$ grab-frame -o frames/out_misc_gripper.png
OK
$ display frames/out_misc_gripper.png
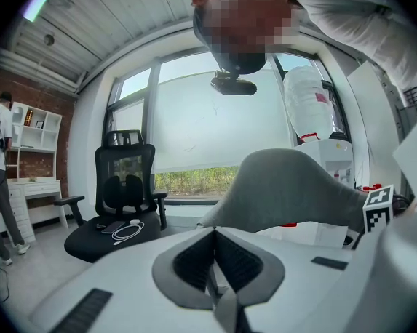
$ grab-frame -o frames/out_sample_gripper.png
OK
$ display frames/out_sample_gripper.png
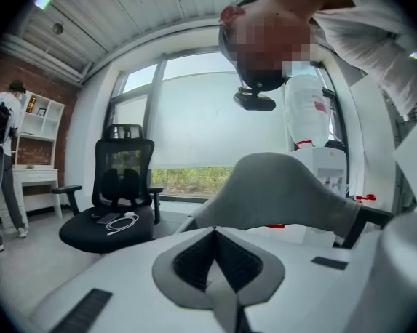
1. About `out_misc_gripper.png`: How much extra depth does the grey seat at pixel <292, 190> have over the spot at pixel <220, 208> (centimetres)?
5.4
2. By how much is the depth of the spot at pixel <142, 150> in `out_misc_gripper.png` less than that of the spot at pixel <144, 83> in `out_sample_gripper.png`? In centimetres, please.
54.6
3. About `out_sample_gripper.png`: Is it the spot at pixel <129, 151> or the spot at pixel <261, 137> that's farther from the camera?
spot at pixel <261, 137>
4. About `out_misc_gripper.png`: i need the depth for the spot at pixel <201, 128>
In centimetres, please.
118.6
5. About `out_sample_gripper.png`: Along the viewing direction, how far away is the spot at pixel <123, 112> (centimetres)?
144.3
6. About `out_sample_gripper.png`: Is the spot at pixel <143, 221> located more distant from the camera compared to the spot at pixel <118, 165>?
no
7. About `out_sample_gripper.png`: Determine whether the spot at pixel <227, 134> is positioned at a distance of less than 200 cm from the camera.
yes
